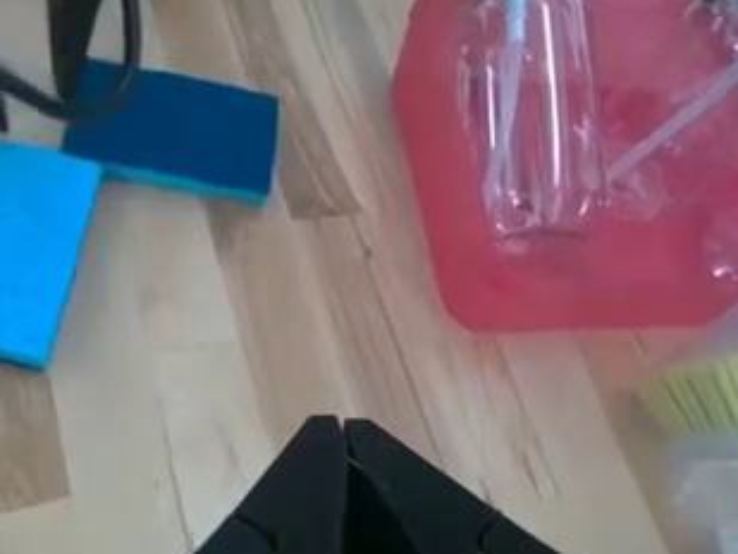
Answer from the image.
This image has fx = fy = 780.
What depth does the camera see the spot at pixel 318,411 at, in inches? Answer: 14.0in
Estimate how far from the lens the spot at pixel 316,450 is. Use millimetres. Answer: 92mm
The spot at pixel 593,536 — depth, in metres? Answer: 0.369m
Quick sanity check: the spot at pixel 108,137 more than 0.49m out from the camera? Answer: No
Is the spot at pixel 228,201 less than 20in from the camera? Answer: Yes
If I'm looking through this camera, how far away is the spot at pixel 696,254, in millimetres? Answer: 438mm
